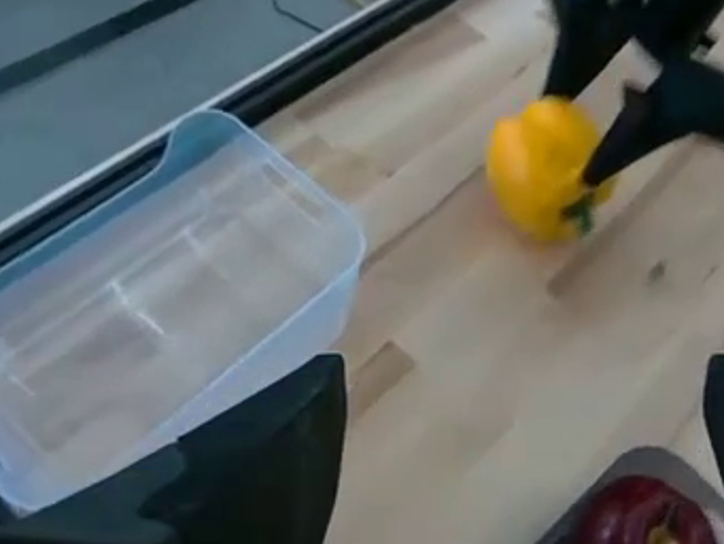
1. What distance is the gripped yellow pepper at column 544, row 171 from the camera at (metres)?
0.403
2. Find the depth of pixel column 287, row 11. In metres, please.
1.797
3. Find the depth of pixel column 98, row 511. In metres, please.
0.065
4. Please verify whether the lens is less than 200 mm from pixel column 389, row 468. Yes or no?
no
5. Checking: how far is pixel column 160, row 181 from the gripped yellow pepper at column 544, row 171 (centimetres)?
25.3
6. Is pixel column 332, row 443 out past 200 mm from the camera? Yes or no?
no
